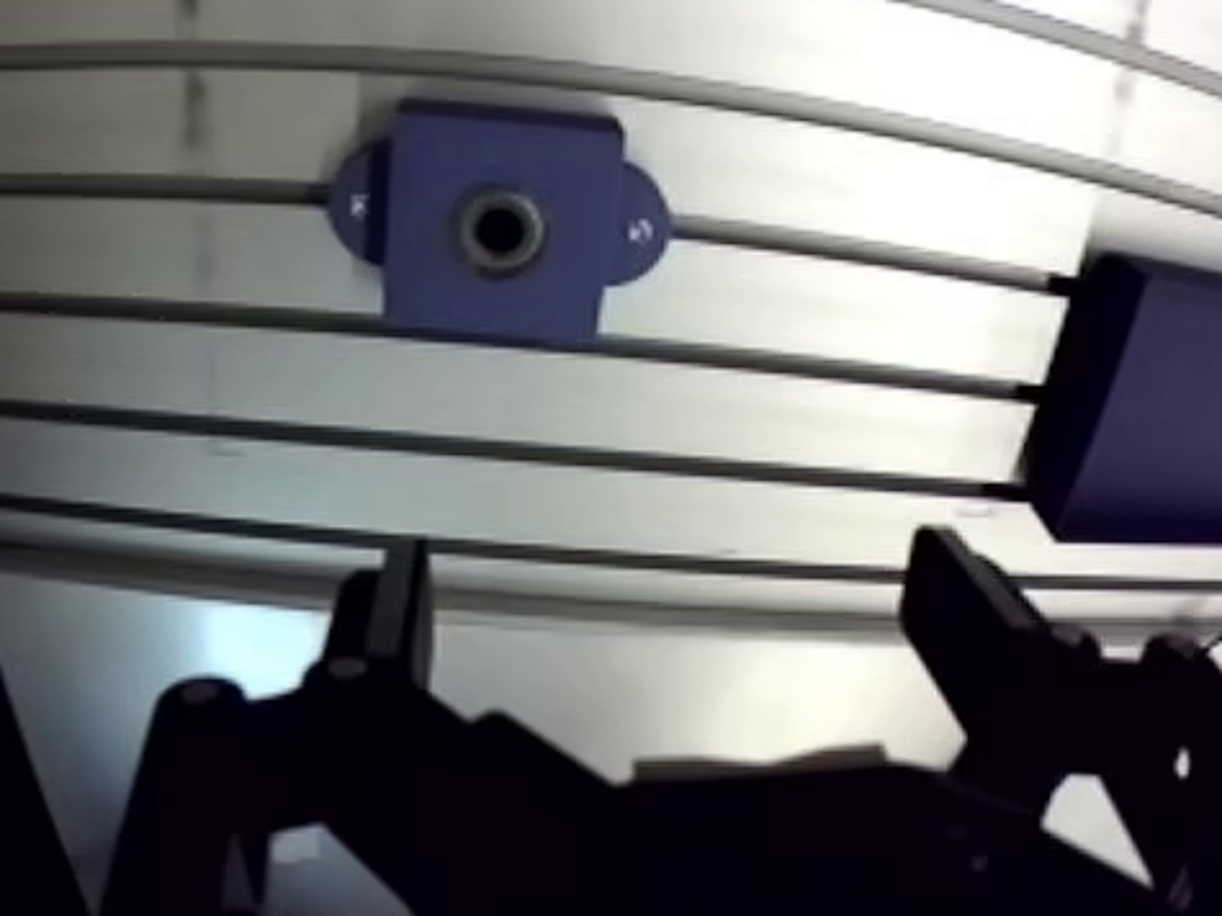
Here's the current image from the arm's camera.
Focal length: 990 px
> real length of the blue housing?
~12.0cm.
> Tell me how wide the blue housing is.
~7.8cm.
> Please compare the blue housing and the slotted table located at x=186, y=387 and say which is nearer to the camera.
The blue housing.
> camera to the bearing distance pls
~32.0cm.
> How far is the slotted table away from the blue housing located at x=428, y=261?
~12.1cm.
